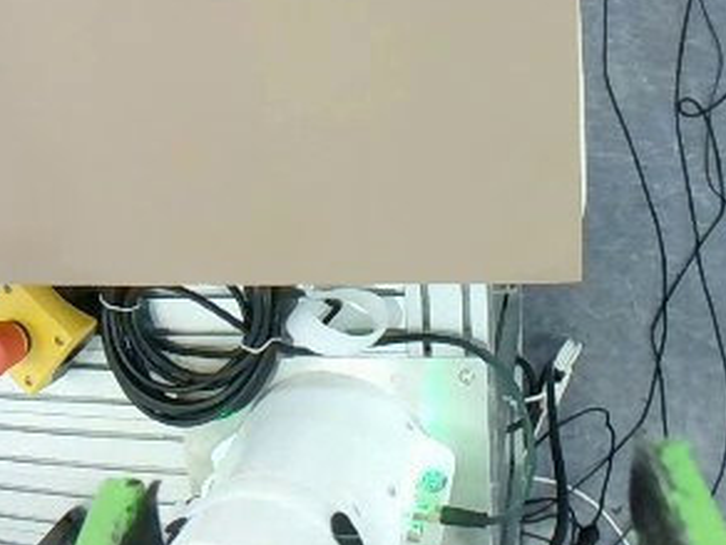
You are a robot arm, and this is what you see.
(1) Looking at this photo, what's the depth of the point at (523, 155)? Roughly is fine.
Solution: It's 18 inches away.
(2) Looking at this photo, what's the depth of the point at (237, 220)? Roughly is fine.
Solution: It's 20 inches away.
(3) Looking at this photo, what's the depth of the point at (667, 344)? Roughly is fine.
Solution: It's 53 inches away.
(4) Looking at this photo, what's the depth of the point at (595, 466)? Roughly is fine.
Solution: It's 56 inches away.
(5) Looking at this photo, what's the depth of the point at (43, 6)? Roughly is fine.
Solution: It's 20 inches away.
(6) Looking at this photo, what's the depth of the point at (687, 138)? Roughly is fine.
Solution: It's 50 inches away.
